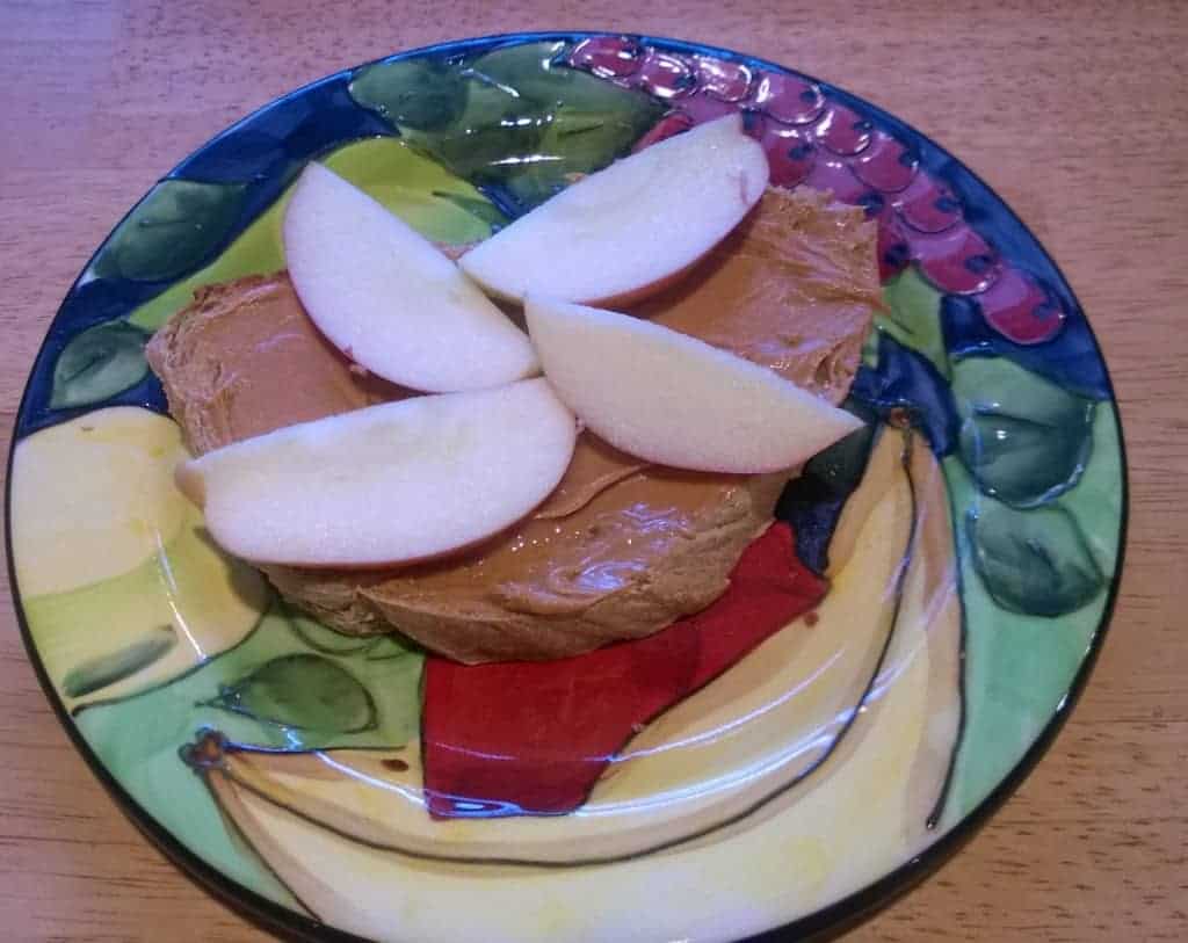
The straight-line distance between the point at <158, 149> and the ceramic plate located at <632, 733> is 20.2 centimeters.
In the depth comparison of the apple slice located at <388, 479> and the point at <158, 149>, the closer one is the apple slice located at <388, 479>.
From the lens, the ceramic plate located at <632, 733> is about 30.5 centimeters away.
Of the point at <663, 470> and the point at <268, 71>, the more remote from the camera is the point at <268, 71>.
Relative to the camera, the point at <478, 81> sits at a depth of 38.9 centimeters.
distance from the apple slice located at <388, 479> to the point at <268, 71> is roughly 16.6 centimeters
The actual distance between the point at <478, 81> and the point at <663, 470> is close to 12.4 centimeters.
